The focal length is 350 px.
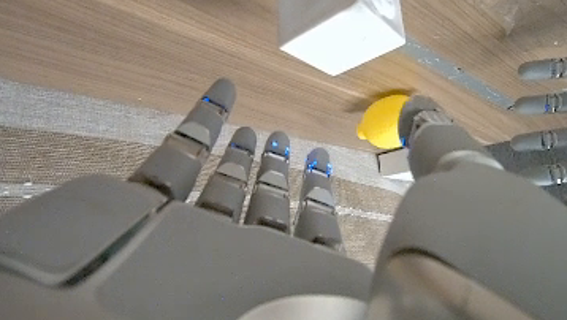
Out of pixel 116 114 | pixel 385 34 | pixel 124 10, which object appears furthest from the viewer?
pixel 116 114

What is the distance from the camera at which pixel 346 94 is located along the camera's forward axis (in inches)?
15.37

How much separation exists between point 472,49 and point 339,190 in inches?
13.69

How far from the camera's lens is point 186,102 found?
0.393m

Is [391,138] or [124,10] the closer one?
[124,10]

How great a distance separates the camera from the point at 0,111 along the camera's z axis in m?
0.315

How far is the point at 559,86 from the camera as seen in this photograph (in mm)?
398

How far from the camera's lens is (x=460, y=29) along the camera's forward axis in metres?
0.274

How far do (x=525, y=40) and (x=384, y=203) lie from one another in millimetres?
441

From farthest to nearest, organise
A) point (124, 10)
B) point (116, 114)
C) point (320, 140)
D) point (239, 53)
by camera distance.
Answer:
point (320, 140), point (116, 114), point (239, 53), point (124, 10)

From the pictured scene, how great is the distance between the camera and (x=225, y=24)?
254 mm

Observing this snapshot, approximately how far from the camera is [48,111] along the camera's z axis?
1.112 feet

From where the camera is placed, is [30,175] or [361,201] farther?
[361,201]

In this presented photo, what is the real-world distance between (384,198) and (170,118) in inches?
17.88

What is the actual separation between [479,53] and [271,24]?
0.198m

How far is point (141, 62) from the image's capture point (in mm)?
304

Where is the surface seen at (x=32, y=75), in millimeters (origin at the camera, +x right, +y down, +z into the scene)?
(-220, -70, 314)

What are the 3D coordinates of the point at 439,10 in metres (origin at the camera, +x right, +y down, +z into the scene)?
(0.115, -0.102, 0.248)

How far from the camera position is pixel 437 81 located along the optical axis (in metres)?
0.368

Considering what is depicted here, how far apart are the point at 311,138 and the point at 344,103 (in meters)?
0.149

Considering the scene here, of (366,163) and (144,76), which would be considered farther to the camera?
(366,163)

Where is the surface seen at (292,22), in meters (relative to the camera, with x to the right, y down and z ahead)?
(0.005, -0.069, 0.187)

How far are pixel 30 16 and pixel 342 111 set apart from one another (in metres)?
0.325
